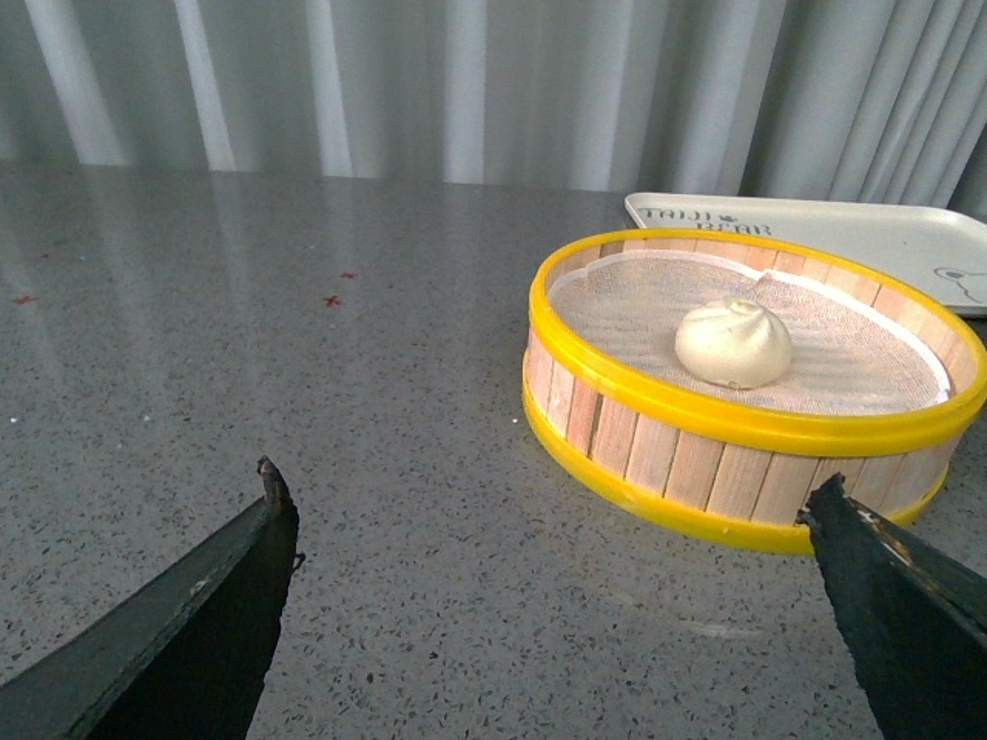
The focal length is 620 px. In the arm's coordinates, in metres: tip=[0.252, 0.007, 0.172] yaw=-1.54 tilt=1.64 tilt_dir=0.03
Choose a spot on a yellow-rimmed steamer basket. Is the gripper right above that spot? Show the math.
Yellow-rimmed steamer basket: at (714, 469)
Where the gripper would land: below the image
Error right in the image ≈ 0.082 m
Error up in the image ≈ 0.120 m
Image right, in the arm's axes = (cos(yaw), sin(yaw)) = (cos(-1.54), sin(-1.54)) = (0.031, -1.000)
Image up, in the arm's axes = (-sin(yaw), cos(yaw)) = (1.000, 0.031)
Move = error right * image right + error up * image up = 0.082 * (0.031, -1.000) + 0.120 * (1.000, 0.031) = (0.123, -0.078) m
New position = tip + move = (0.252, 0.007) + (0.123, -0.078) = (0.375, -0.071) m
Length of the move = sqrt(0.123^2 + (-0.078)^2) = 0.146 m
Lined up (within 0.02 m)? 0.146 >= 0.02, so no
